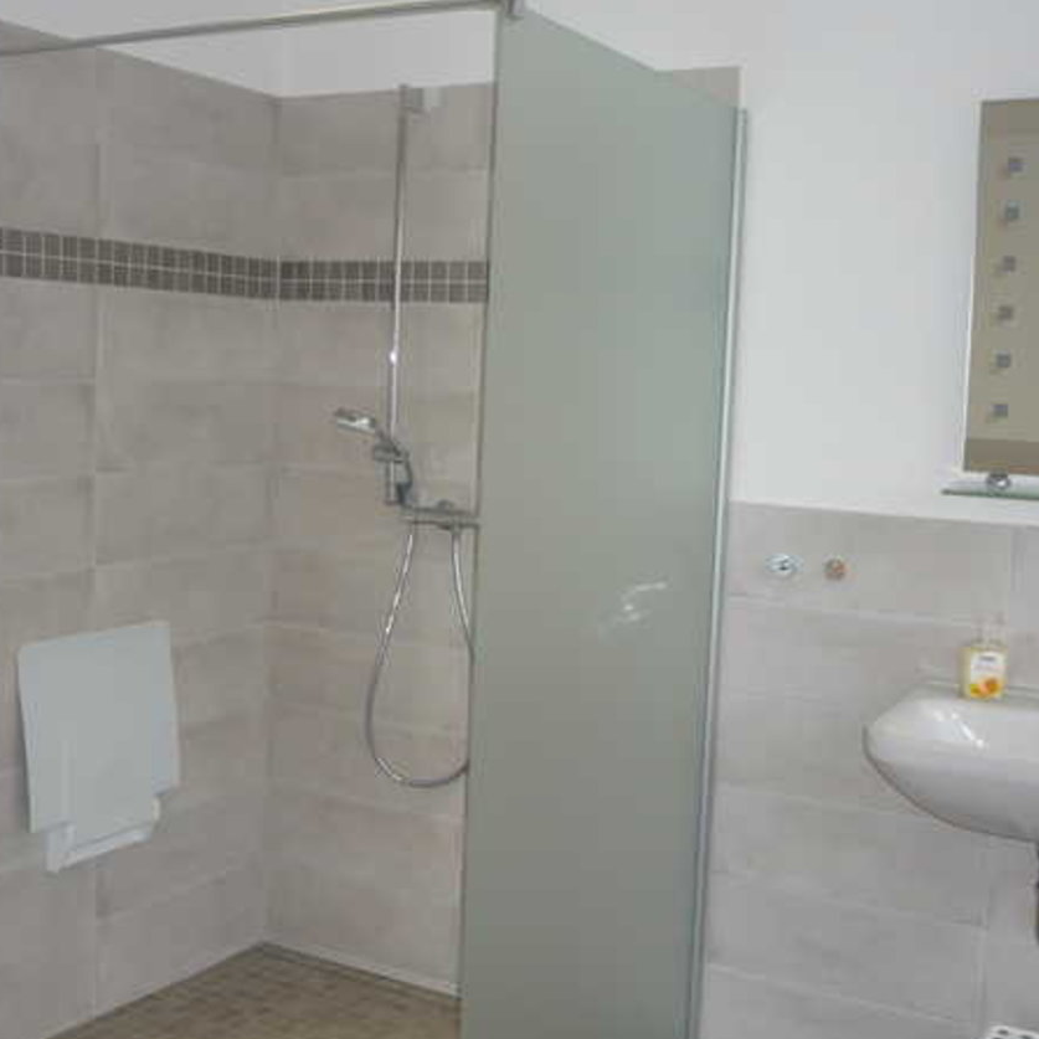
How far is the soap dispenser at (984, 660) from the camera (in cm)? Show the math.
Edge pixels: (986, 619), (986, 700)
Actual span ≈ 15.2 cm
Apparent span = 700 - 619 = 81 px
Focal length ≈ 1420 px
Depth = focal length × actual span / apparent span = 1420 × 15.2 / 81 = 266.5 cm
